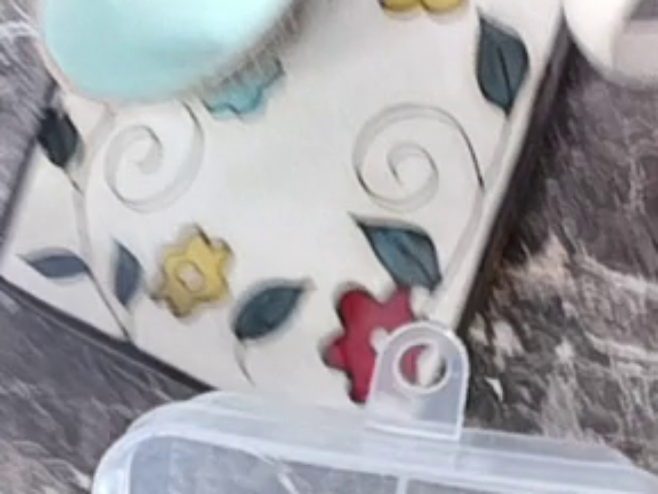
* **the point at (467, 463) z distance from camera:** 0.073 m
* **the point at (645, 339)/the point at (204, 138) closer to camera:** The point at (645, 339)
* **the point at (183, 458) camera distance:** 0.079 m
